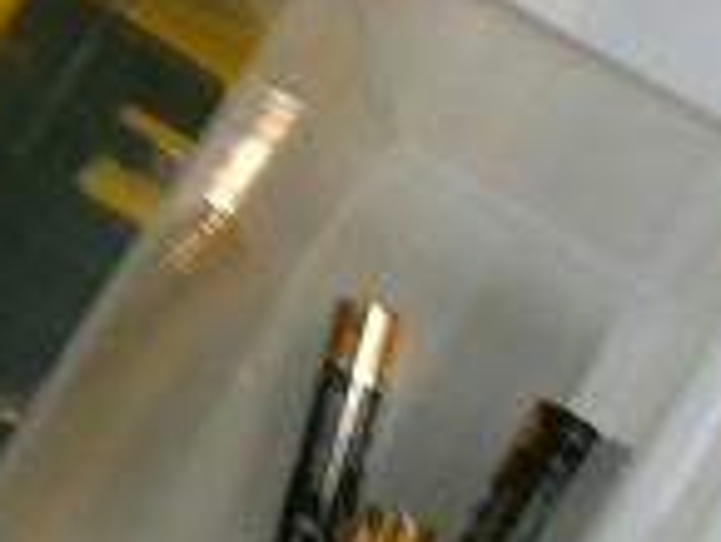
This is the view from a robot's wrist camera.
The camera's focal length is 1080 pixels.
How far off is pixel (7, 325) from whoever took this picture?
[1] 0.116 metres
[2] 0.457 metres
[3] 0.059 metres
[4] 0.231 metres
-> [4] 0.231 metres
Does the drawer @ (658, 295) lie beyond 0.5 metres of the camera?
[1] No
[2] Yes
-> [1] No
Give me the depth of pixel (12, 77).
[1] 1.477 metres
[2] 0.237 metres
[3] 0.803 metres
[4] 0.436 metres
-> [2] 0.237 metres
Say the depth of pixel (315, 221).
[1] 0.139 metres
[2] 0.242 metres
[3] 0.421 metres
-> [2] 0.242 metres
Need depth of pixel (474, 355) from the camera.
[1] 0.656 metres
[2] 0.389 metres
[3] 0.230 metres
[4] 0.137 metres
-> [3] 0.230 metres
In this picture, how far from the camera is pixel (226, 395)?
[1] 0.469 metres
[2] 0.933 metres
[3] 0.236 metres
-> [3] 0.236 metres
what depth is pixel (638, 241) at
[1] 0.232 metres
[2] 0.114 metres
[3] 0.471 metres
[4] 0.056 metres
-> [1] 0.232 metres
